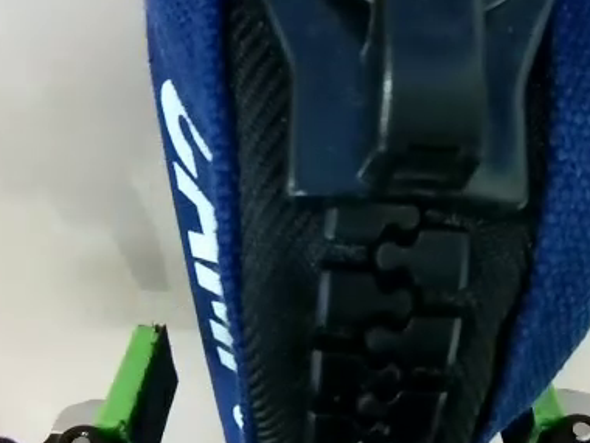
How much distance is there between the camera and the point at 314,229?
5.9cm

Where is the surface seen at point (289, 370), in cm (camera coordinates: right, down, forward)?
(-0.1, 1.9, 6.9)

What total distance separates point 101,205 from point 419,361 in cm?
10.1

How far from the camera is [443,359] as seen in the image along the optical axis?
0.066m

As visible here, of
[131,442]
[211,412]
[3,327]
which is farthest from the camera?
[211,412]

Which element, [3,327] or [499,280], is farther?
[3,327]

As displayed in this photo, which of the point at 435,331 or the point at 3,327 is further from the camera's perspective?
the point at 3,327

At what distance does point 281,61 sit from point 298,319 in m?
0.029

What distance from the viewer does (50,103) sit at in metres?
0.123

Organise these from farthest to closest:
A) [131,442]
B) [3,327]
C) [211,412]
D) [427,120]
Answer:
[211,412] → [3,327] → [131,442] → [427,120]

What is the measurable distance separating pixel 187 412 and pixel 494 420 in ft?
0.463

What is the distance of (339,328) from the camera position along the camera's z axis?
64mm

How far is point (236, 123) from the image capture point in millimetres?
59

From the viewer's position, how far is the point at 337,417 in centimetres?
7.1

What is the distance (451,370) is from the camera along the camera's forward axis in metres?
0.067

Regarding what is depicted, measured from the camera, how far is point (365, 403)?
7.0cm

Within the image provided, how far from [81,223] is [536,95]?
4.77 inches

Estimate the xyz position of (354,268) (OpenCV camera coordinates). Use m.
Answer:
(0.006, 0.005, 0.060)

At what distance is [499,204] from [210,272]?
0.036 metres

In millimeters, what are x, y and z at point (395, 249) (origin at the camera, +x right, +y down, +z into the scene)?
(11, 3, 59)

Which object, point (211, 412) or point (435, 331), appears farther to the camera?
point (211, 412)

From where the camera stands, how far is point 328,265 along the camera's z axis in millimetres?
60
